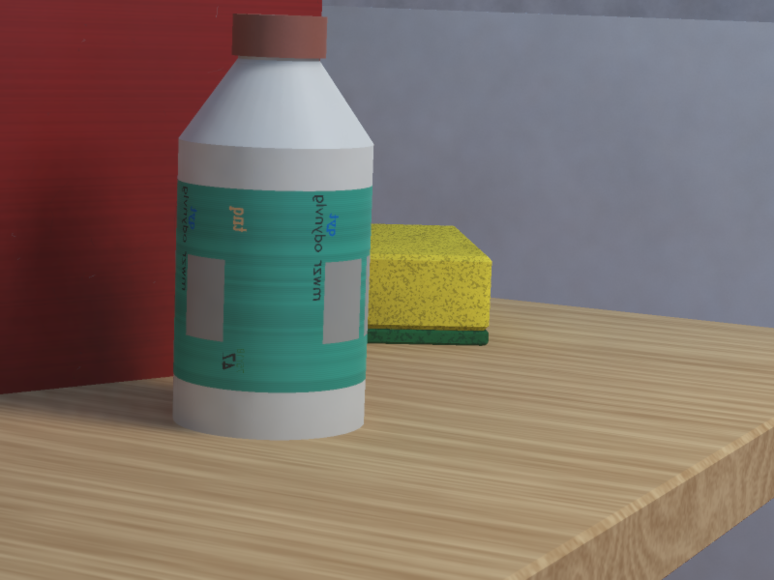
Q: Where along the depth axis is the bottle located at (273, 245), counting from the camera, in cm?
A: 60.3 cm
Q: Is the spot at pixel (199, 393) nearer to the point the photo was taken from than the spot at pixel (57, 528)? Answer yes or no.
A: no
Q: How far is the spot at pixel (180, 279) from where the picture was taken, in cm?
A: 62.3 cm
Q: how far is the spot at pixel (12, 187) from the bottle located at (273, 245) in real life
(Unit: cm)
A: 10.8 cm
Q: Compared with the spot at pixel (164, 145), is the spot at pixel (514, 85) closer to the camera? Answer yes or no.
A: no
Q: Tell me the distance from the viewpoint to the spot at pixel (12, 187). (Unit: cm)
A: 65.9 cm
